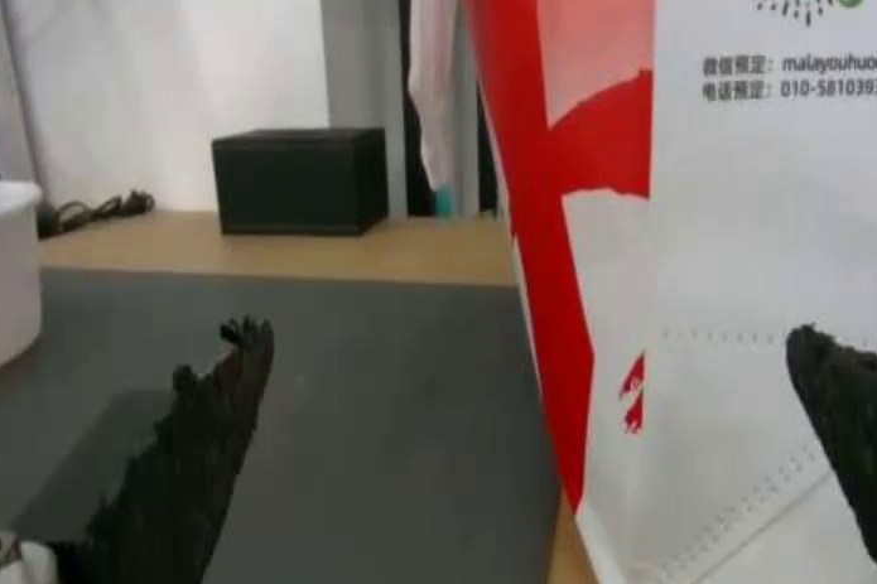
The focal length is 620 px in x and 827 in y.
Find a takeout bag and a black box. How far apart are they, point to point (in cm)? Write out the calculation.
Takeout bag: at (785, 107), depth ≈ 21.1 cm
Black box: at (284, 181), depth ≈ 79.3 cm
Difference in the image plane ≈ 37.0 cm
Depth difference = 79.3 − 21.1 = 58.2 cm
Straight-line distance = √(difference in the image plane² + depth difference²) = √(37.0² + 58.2²) = 69.0 cm
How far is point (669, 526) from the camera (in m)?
0.246
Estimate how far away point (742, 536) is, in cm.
24.2
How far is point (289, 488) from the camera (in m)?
0.367
